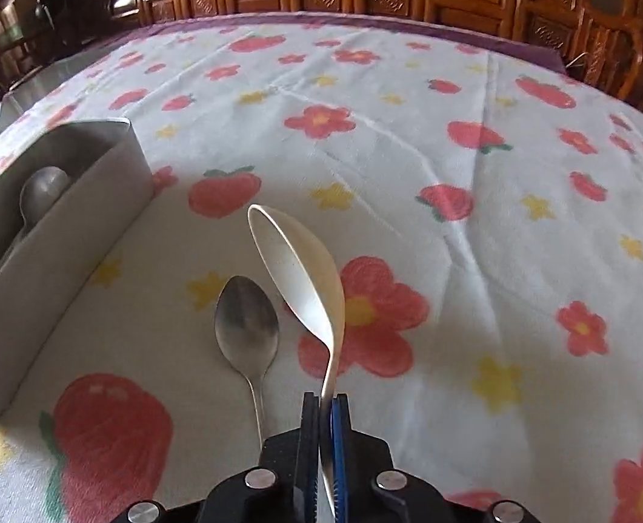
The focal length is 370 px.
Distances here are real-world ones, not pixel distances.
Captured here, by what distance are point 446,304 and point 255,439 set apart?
0.353 ft

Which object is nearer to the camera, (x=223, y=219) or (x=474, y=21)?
(x=223, y=219)

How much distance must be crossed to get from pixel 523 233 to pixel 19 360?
299mm

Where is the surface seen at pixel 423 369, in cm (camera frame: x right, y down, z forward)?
(4.4, 4.5, 15.2)

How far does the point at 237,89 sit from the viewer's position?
34.4 cm

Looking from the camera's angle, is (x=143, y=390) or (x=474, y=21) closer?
(x=143, y=390)

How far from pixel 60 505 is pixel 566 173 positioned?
386 mm

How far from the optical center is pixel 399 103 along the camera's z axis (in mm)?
306

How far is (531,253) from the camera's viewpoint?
0.192 meters

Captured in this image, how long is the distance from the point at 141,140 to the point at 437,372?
11.88 inches

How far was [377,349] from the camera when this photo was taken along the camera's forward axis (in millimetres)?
159

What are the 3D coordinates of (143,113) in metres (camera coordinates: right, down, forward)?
(-0.184, -0.161, 0.338)

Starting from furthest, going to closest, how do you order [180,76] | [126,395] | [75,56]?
[75,56] → [180,76] → [126,395]

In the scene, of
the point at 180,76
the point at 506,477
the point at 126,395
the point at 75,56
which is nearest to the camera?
the point at 506,477

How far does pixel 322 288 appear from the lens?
140mm

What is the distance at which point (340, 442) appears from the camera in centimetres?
8.7

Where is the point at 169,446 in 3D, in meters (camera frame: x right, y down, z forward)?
(-0.065, 0.076, 0.134)

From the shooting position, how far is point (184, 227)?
21.6 centimetres

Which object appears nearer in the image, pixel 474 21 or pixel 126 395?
pixel 126 395

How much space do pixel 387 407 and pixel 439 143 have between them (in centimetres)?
20.1

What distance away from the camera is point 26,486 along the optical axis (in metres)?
0.115

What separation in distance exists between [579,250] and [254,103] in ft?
0.941

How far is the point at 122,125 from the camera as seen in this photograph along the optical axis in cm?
21.3
